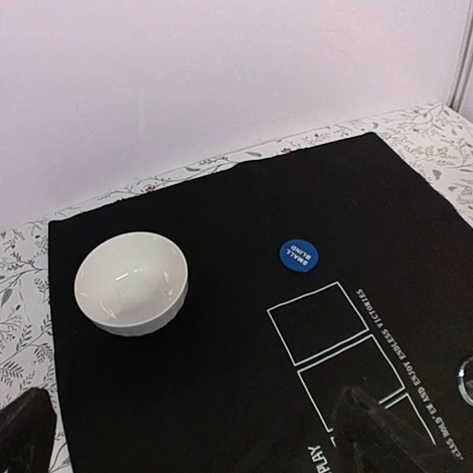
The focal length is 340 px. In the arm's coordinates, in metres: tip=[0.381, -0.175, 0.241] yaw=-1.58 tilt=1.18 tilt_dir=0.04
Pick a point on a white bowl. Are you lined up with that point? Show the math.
White bowl: pixel (131, 281)
Spot straight below the gripper: (219, 463)
Gap right in the image ≈ -0.093 m
Gap up in the image ≈ 0.196 m
Image right, in the arm's axes = (cos(yaw), sin(yaw)) = (cos(-1.58), sin(-1.58)) = (-0.009, -1.000)
Image up, in the arm's axes = (-sin(yaw), cos(yaw)) = (1.000, -0.009)
Move = gap right × image right + gap up × image up = -0.093 × (-0.009, -1.000) + 0.196 × (1.000, -0.009) = (0.197, 0.091) m
Goal = tip + move = (0.381, -0.175) + (0.197, 0.091) = (0.578, -0.084) m
Length of the move = √(0.197² + 0.091²) = 0.217 m
Lined up (within 0.02 m)? 0.217 ≥ 0.02, so no
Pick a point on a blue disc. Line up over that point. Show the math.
Blue disc: pixel (299, 256)
Spot straight below the gripper: (219, 463)
Gap right in the image ≈ 0.106 m
Gap up in the image ≈ 0.231 m
Image right, in the arm's axes = (cos(yaw), sin(yaw)) = (cos(-1.58), sin(-1.58)) = (-0.009, -1.000)
Image up, in the arm's axes = (-sin(yaw), cos(yaw)) = (1.000, -0.009)
Move = gap right × image right + gap up × image up = 0.106 × (-0.009, -1.000) + 0.231 × (1.000, -0.009) = (0.230, -0.108) m
Goal = tip + move = (0.381, -0.175) + (0.230, -0.108) = (0.611, -0.283) m
Length of the move = √(0.230² + (-0.108)²) = 0.254 m
Lined up already (within 0.02 m)? 0.254 ≥ 0.02, so no
